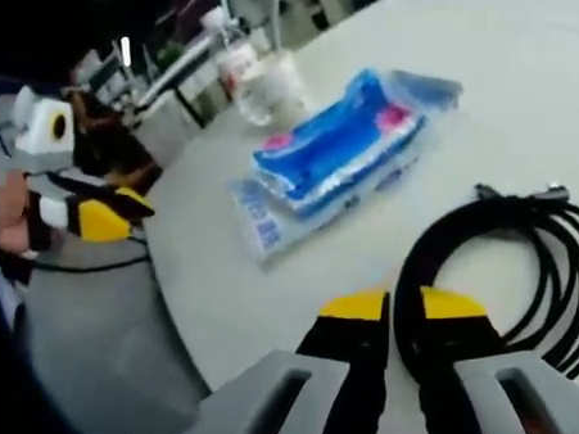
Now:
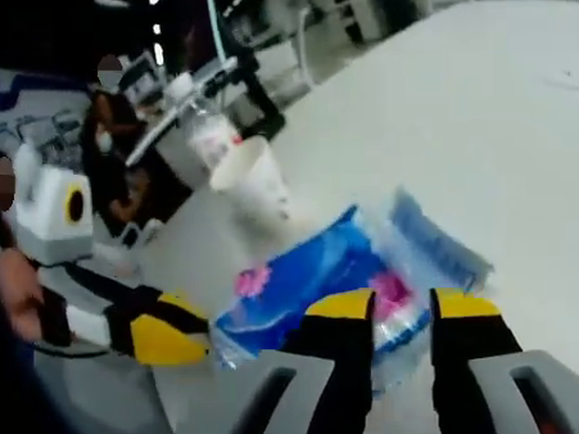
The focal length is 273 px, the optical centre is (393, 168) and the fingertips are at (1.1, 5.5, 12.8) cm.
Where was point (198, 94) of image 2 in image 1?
[226, 24]
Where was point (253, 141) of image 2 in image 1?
[273, 56]
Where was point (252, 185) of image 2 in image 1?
[277, 76]
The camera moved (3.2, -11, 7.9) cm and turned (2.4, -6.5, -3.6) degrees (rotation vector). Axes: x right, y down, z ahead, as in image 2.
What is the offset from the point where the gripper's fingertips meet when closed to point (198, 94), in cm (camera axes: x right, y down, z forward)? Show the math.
Same point in image 1: (226, 24)
Lens distortion: noticeable, but triangulation still works here
Corrected for the turn = (226, 24) rotated by (-2.4, 6.5, 3.6) degrees = (277, 38)
Disparity in x = 277 - 198 = 79 px
Pixels from centre = 277 - 393 = -116 px
Depth = (focal length * move right - pixels from centre * move ahead) / disparity = (273 * 3.2 - (-116) * 7.9) / 79 = (873.6 - (-916.4)) / 79 = 1790 / 79 = 22.7 cm
Right of the camera ≈ -20.6 cm
Down from the camera ≈ -7.9 cm
Offset = (right, down, depth) - fingertips = (-20.6, -7.9, 22.7) - (1.1, 5.5, 12.8) = (-21.7, -13.4, 9.9) cm
Between the fingers? no
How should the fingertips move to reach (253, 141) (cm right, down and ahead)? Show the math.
Same point in image 1: (273, 56)
Lens distortion: too large to triangulate
Depth ≈ 23.7 cm
Right of the camera ≈ -13.4 cm
Down from the camera ≈ -2.6 cm
Offset = (right, down, depth) - fingertips = (-13.4, -2.6, 23.7) - (1.1, 5.5, 12.8) = (-14.5, -8.1, 10.9) cm
Between the fingers? no
